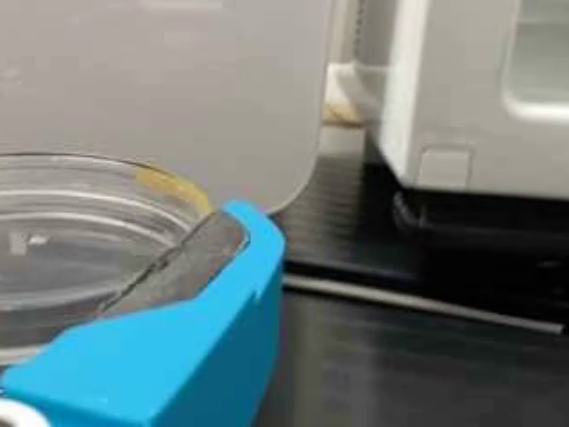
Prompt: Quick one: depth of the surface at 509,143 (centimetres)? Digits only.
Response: 30.5

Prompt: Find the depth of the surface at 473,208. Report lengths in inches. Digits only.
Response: 12.7

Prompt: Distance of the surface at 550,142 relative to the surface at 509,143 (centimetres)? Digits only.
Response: 1.5

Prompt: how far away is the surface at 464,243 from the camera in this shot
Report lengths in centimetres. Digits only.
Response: 31.2

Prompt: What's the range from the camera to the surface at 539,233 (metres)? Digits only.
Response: 0.309

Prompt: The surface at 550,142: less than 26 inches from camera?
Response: yep

